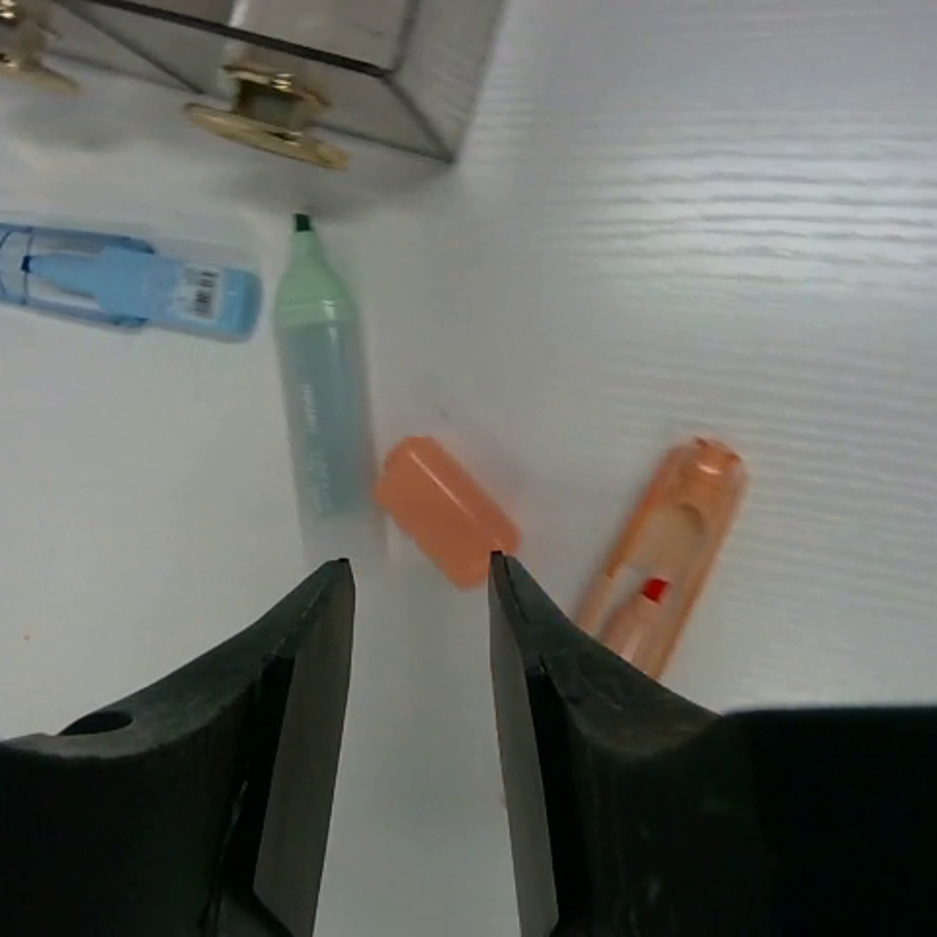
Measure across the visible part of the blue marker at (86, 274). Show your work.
Actual size ~ 2.6 cm
Opposite edges: (78, 317), (95, 233)
Apparent size = sqrt((95 - 78)**2 + (317 - 233)**2) = 86 px
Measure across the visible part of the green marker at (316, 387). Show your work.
Actual size ~ 2.3 cm
Opposite edges: (284, 392), (365, 381)
Apparent size = sqrt((365 - 284)**2 + (392 - 381)**2) = 82 px
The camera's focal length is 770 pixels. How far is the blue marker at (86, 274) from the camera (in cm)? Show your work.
Distance from the camera = focal length * actual size / apparent size = 770 * 2.6 / 86 = 23.3 cm
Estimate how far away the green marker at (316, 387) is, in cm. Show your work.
Distance from the camera = focal length * actual size / apparent size = 770 * 2.3 / 82 = 21.6 cm
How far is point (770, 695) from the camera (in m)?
0.21
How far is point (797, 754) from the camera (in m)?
0.03
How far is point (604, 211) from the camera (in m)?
0.20
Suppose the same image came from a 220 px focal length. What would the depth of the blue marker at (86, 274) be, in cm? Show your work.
Distance from the camera = focal length * actual size / apparent size = 220 * 2.6 / 86 = 6.7 cm
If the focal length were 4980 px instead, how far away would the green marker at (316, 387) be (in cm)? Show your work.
Distance from the camera = focal length * actual size / apparent size = 4980 * 2.3 / 82 = 139.7 cm
